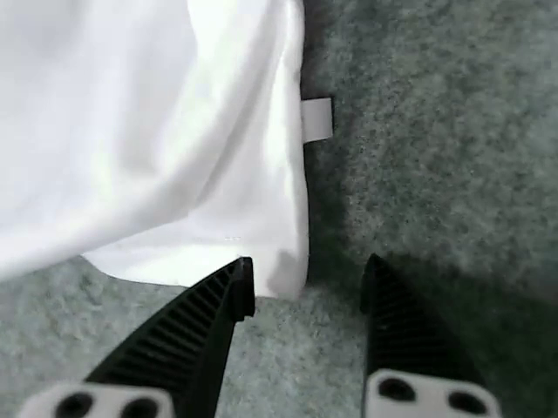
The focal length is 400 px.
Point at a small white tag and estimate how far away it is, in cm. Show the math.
Location: (316, 117)
Endpoints: (302, 120), (332, 120)
Size in the image = 332 - 302 = 30 px
Physical size ~ 1.2 cm
Distance = focal length * physical size / size in the image = 400 * 1.2 / 30 = 16.0 cm
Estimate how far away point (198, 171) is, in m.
0.174
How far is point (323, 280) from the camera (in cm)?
15.0
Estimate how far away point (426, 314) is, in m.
0.099
